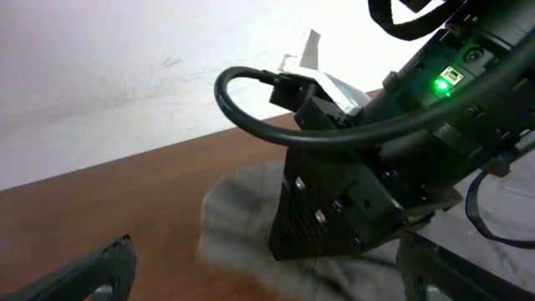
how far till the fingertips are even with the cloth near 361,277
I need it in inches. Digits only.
4.1
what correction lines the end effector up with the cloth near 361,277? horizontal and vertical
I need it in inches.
3.5 right and 5.7 down
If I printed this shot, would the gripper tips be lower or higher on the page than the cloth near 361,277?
higher
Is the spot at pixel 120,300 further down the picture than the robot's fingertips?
yes
